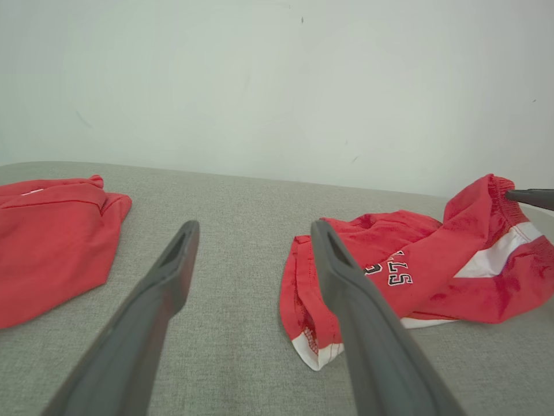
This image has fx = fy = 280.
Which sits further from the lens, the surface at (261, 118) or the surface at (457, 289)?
the surface at (261, 118)
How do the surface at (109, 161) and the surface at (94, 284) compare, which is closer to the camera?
the surface at (94, 284)
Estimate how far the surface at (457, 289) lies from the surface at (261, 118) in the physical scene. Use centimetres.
approximately 43.1 centimetres
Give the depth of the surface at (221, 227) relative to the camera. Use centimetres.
approximately 30.1 centimetres
